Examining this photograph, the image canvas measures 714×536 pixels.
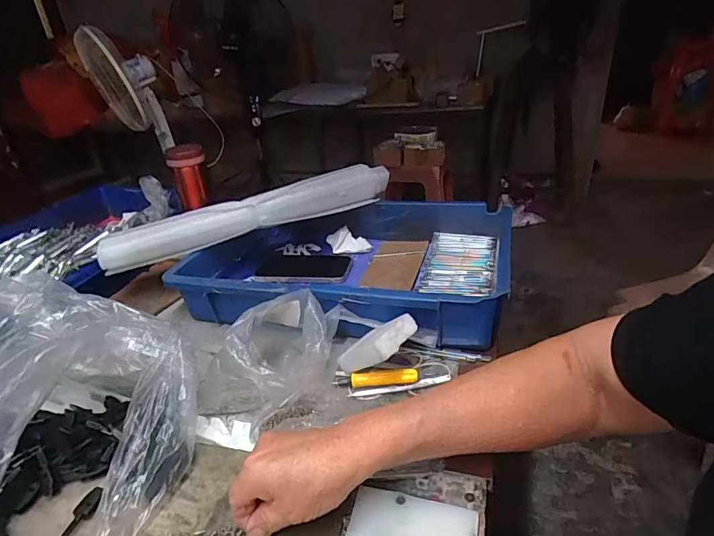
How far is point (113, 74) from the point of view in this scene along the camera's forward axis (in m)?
1.493

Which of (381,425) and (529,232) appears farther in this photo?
(529,232)

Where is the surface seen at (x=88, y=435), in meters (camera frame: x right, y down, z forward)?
(-0.249, 0.155, 0.403)

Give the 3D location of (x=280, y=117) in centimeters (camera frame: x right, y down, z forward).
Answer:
(-32.7, -64.3, 186.8)

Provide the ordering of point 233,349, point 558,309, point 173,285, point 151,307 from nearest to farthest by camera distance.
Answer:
point 233,349, point 173,285, point 151,307, point 558,309

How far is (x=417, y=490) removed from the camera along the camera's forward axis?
1.160 ft

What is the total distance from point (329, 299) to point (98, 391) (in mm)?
272

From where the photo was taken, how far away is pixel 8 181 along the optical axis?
6.398 ft

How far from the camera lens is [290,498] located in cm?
29.3

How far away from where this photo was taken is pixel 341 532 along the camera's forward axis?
1.080 ft

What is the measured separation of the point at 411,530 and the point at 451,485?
53mm

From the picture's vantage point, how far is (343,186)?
0.674 metres

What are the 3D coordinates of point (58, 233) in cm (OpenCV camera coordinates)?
(-47.8, -5.5, 69.7)

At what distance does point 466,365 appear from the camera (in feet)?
1.550

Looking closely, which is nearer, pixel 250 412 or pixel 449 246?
pixel 250 412

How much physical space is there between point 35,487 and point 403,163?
1477 millimetres

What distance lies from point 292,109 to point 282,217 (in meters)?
1.364

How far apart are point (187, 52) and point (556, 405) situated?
67.21 inches

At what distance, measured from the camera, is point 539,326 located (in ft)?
4.871

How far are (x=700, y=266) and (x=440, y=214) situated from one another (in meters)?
0.642

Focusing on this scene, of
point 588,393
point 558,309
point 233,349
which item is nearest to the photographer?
point 588,393

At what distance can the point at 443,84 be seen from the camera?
1.976m

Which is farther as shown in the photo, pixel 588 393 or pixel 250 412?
pixel 250 412
